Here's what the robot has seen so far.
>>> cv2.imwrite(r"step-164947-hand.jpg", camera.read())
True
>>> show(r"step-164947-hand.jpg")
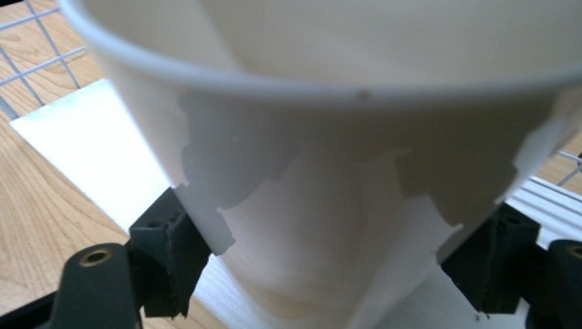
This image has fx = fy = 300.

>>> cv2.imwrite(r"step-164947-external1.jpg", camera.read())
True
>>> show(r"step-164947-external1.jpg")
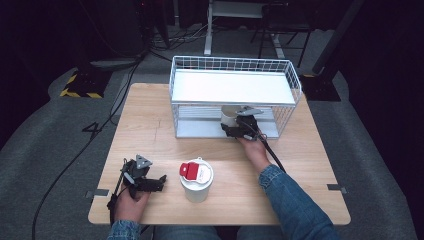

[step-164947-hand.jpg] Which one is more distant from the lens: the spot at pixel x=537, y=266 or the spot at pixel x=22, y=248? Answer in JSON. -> {"estimate": "spot at pixel x=22, y=248"}
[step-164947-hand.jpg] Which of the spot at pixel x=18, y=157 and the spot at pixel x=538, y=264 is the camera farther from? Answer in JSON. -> {"estimate": "spot at pixel x=18, y=157"}
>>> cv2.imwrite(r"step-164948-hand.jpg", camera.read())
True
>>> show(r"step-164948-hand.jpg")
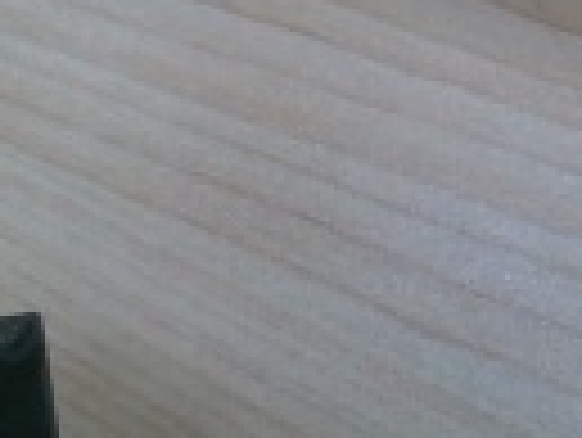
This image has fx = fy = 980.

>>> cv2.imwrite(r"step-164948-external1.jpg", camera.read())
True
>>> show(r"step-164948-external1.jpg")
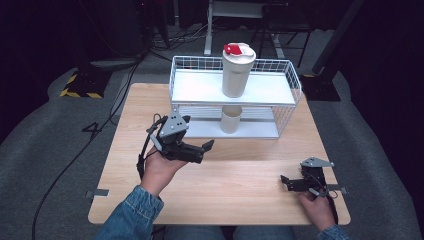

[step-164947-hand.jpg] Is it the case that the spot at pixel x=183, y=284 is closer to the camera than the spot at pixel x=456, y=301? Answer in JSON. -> {"estimate": true}
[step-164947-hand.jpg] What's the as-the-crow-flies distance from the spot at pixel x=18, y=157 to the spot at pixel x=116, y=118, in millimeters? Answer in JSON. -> {"estimate_mm": 63}
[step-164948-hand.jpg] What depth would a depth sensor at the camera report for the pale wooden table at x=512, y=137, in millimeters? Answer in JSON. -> {"estimate_mm": 114}
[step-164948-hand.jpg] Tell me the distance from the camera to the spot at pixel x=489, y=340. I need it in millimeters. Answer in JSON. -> {"estimate_mm": 102}
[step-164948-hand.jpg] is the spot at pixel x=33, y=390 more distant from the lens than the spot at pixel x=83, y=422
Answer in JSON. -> {"estimate": false}
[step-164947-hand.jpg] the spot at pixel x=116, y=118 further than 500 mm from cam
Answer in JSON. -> {"estimate": false}
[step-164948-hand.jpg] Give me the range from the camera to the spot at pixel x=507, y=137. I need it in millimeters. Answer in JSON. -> {"estimate_mm": 114}
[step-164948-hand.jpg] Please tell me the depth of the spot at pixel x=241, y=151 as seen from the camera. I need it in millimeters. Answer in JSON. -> {"estimate_mm": 119}
